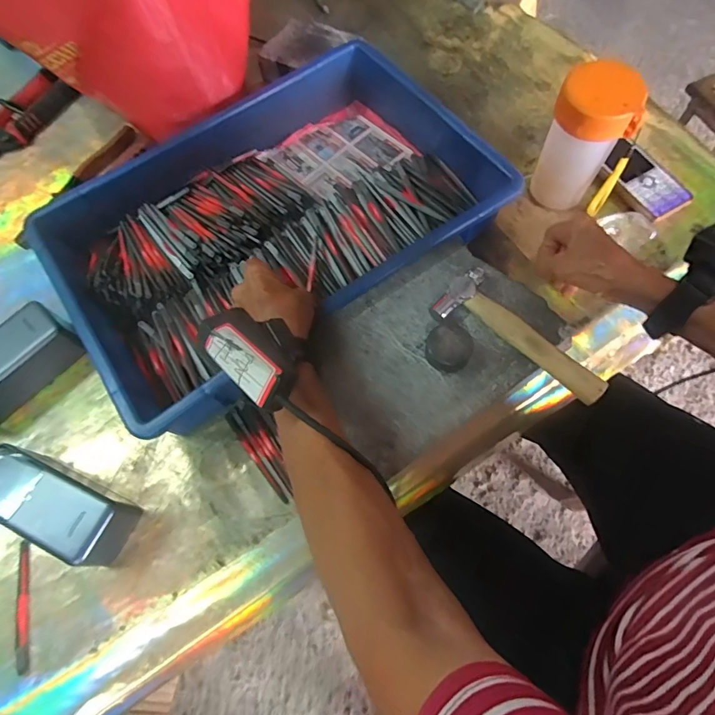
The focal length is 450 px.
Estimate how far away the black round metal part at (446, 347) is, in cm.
38.6
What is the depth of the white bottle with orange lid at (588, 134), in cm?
45.8
